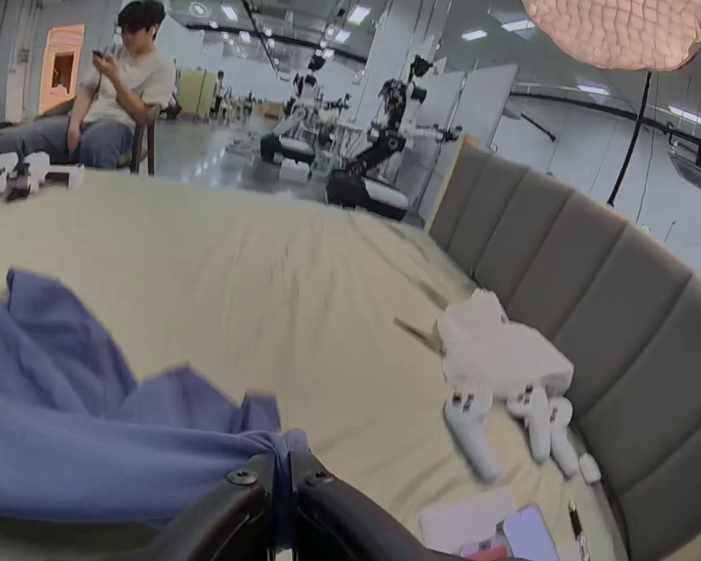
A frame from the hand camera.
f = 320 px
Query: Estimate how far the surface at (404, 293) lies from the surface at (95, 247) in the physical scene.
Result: ~0.596 m
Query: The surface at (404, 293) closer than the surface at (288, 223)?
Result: Yes
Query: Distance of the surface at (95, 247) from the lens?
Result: ~0.429 m
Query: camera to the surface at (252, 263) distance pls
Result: ~0.554 m
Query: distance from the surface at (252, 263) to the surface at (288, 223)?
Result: ~0.253 m
